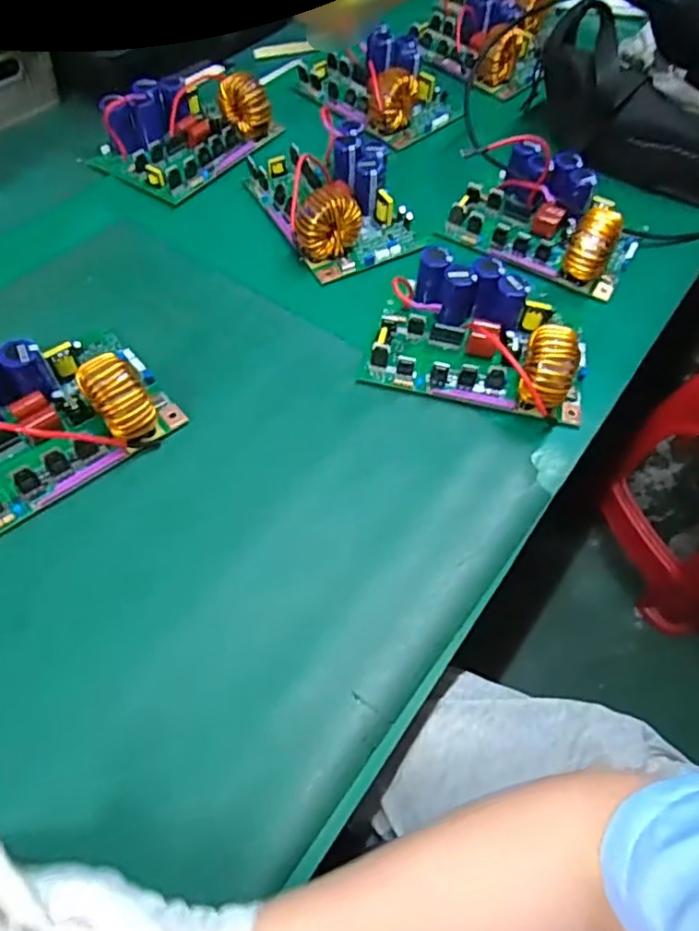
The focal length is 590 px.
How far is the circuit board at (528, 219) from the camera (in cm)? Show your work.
Edges: (468, 183), (628, 264)
Real span ≈ 18.8 cm
Span in the image = √((628 − 468)² + (264 − 183)²) = 179 px
Distance = focal length × real span ÷ span in the image = 590 × 18.8 ÷ 179 = 62.0 cm
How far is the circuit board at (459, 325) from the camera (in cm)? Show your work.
Edges: (380, 315), (585, 358)
Real span ≈ 18.5 cm
Span in the image = √((585 − 380)² + (358 − 315)²) = 209 px
Distance = focal length × real span ÷ span in the image = 590 × 18.5 ÷ 209 = 52.2 cm
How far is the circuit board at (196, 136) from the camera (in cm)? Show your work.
Edges: (93, 168), (262, 84)
Real span ≈ 21.8 cm
Span in the image = √((262 − 93)² + (168 − 84)²) = 189 px
Distance = focal length × real span ÷ span in the image = 590 × 21.8 ÷ 189 = 68.1 cm
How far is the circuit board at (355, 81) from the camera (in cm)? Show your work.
Edges: (304, 96), (414, 35)
Real span ≈ 16.0 cm
Span in the image = √((414 − 304)² + (96 − 35)²) = 126 px
Distance = focal length × real span ÷ span in the image = 590 × 16.0 ÷ 126 = 74.9 cm
